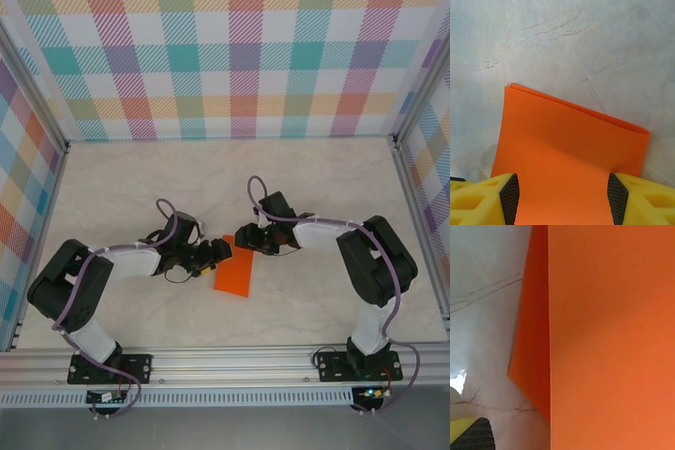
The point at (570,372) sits 12 centimetres from the camera.
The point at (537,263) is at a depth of 10 centimetres.
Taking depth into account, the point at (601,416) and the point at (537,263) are 6 centimetres apart.
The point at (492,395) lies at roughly 11 centimetres from the camera.
